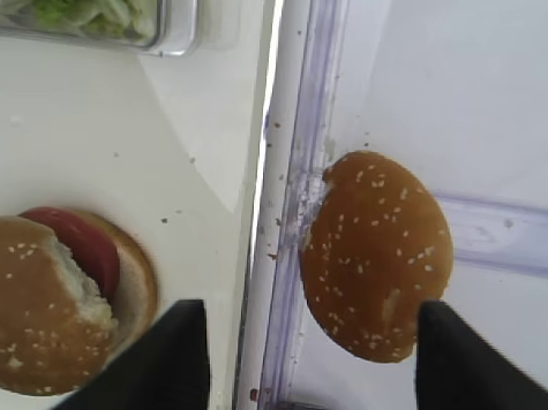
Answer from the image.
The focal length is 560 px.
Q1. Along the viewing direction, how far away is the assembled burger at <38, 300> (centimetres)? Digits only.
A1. 24.6

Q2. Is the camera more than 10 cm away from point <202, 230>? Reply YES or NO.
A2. YES

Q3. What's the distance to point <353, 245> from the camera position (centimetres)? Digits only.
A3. 21.4

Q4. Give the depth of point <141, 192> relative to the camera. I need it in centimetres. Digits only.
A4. 28.9

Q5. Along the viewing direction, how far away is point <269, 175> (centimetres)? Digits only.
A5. 27.9

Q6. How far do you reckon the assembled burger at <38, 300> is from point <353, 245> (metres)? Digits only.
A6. 0.134

